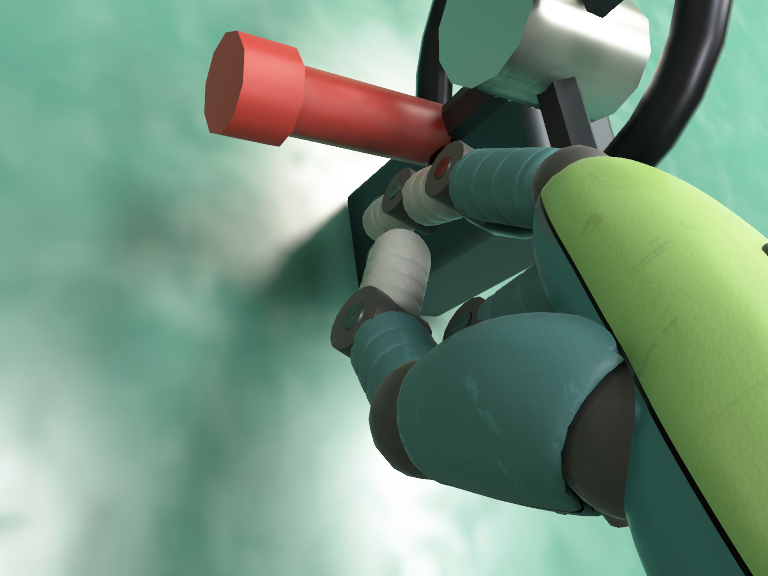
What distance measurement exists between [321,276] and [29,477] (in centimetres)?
13.0

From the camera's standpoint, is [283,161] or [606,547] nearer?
[283,161]

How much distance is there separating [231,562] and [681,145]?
1.378 feet

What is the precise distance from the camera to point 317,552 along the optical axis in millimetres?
258

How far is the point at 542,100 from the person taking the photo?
19.0 cm

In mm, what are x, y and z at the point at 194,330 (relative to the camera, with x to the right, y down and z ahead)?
(-67, 15, 262)

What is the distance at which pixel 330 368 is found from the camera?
0.288 meters

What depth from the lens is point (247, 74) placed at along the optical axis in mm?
184

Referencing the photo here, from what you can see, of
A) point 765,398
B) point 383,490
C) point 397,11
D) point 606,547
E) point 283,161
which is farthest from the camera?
point 397,11

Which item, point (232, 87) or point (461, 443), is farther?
point (232, 87)

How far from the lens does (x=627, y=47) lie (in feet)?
0.629

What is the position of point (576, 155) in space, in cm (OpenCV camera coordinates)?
(3.6, -2.5, 13.8)

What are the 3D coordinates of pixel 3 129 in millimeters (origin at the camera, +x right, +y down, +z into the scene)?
(-129, -54, 250)

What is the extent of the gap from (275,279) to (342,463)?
0.075 metres

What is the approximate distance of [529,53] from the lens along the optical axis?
178 millimetres

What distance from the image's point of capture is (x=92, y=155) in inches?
10.40

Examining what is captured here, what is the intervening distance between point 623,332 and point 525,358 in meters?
0.013

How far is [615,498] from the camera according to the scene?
0.094 metres

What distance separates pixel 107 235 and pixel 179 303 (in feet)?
0.111

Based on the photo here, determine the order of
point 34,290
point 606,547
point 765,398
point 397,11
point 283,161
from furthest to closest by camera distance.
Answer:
point 397,11
point 606,547
point 283,161
point 34,290
point 765,398

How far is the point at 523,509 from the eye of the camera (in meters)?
0.316

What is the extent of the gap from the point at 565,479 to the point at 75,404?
0.583 feet

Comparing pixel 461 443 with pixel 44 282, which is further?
pixel 44 282
